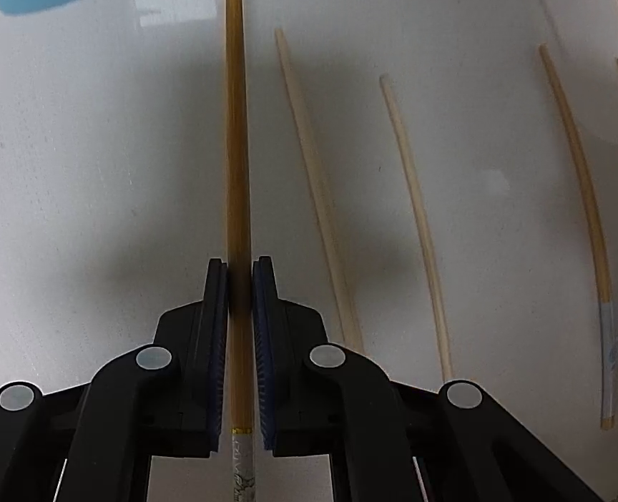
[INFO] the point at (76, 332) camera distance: 16.4 centimeters
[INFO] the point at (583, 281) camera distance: 22.4 centimeters
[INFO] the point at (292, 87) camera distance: 20.1 centimeters
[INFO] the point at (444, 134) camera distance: 21.5 centimeters
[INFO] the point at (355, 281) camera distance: 19.4 centimeters
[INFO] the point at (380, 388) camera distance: 7.9 centimeters
